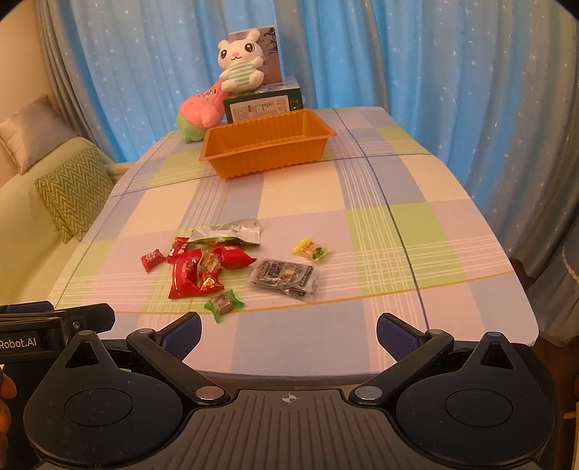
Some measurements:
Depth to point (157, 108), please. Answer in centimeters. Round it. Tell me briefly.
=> Relative to the camera, point (157, 108) sits at a depth of 109 centimetres.
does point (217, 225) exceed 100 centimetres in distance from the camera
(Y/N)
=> N.
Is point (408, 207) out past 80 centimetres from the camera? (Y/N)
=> N.
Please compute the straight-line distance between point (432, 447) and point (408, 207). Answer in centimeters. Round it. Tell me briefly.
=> The direct distance between point (432, 447) and point (408, 207) works out to 44 centimetres.
